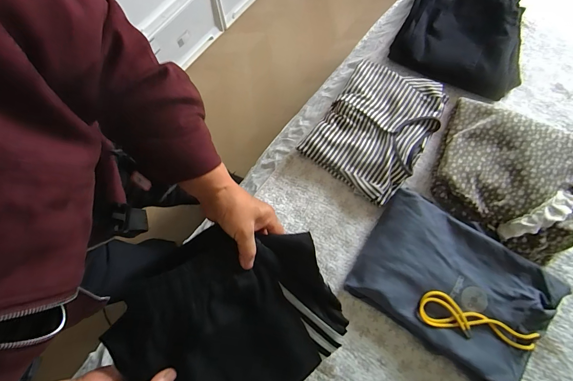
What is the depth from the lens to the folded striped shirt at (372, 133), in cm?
64.9
